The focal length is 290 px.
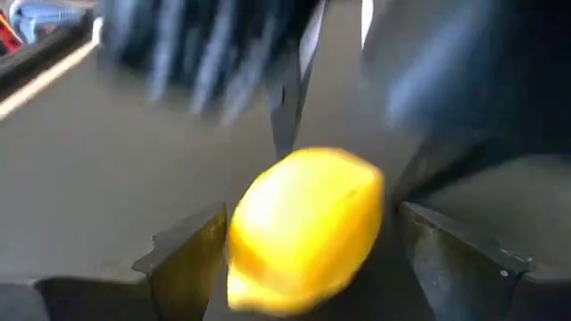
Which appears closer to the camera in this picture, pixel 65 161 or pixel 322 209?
pixel 322 209

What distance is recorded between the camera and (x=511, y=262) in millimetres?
61

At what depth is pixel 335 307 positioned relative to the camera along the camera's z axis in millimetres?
109

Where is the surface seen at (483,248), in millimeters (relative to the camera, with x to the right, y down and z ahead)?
(46, 20, 68)

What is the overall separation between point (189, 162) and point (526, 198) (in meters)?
0.17

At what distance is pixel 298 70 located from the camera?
0.10 meters

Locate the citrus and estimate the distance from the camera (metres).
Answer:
(303, 226), 0.086 metres

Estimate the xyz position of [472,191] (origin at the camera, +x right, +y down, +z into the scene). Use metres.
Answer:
(0.087, 0.013, 0.136)

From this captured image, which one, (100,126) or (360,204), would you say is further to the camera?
(100,126)

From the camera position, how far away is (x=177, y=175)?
0.16 m

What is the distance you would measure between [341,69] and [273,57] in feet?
0.41

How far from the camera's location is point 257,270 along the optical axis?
8.7 centimetres

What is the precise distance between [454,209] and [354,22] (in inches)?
7.56

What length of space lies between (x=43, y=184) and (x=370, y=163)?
185mm

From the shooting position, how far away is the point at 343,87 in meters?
0.20

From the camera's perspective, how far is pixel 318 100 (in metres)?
0.19

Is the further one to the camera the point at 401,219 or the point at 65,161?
the point at 65,161

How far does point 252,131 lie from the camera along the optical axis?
0.578ft
